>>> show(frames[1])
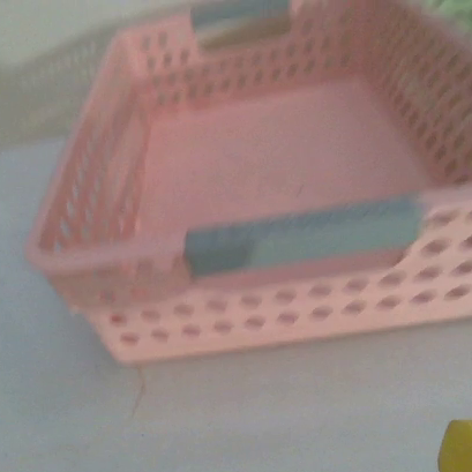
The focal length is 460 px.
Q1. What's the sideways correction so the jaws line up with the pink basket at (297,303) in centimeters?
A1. right by 3.6 centimetres

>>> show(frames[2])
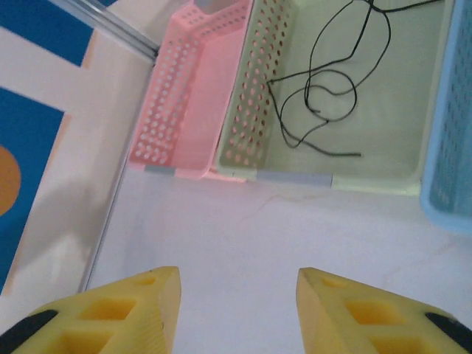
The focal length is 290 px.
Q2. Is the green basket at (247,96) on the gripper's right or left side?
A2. right

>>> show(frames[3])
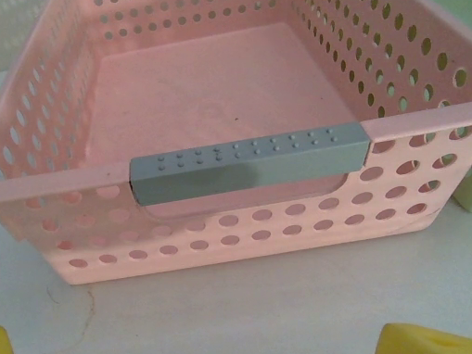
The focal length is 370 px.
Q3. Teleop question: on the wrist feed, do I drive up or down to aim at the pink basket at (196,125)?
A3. up

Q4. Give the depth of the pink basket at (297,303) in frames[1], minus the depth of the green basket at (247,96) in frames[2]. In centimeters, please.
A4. -17.4 centimetres

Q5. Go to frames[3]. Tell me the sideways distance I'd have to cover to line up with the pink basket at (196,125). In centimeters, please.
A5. right by 0.4 centimetres

